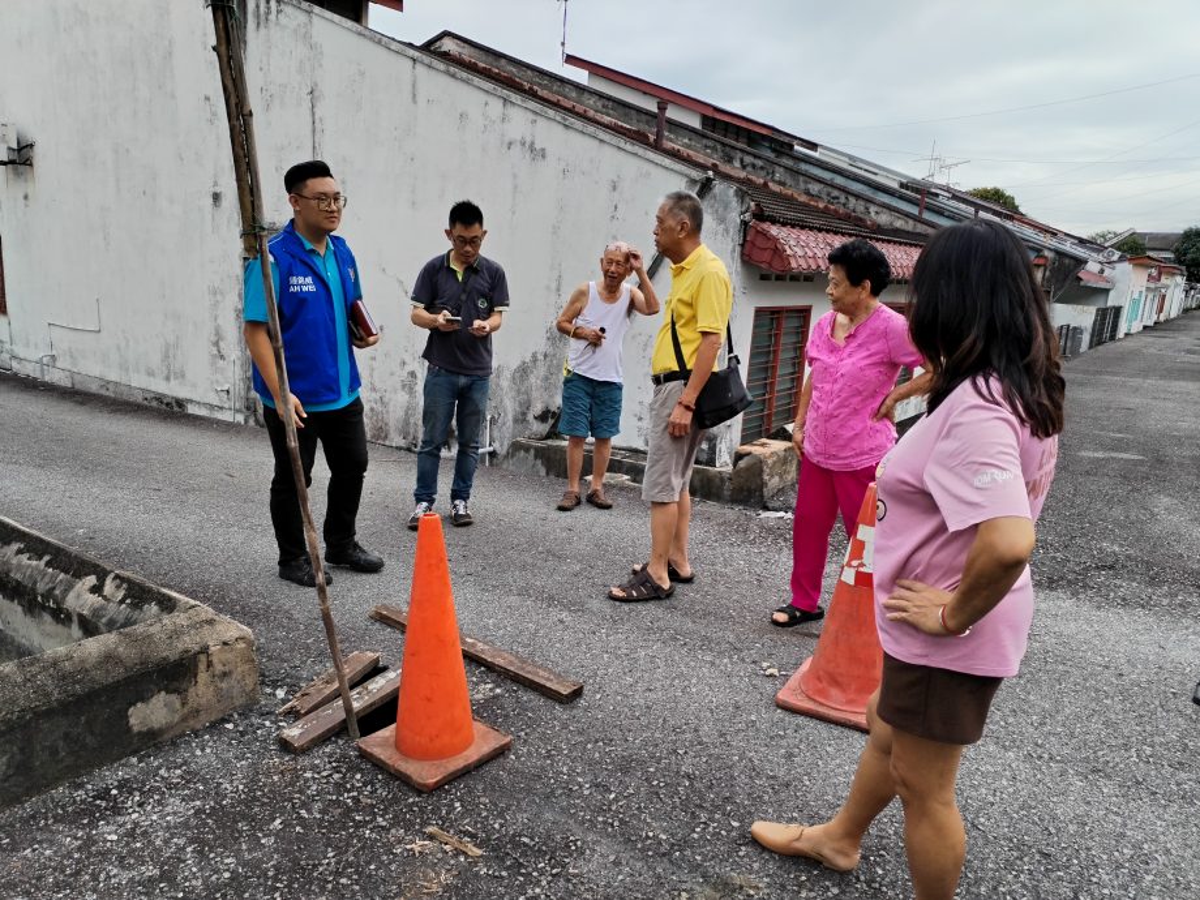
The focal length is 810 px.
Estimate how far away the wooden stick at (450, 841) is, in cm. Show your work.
Opposite edges: (425, 829), (482, 854)
Physical size ≈ 18.9 cm
Apparent size = √((482 − 425)² + (854 − 829)²) = 62 px
Distance from the camera = focal length × physical size ÷ apparent size = 810 × 18.9 ÷ 62 = 246.9 cm
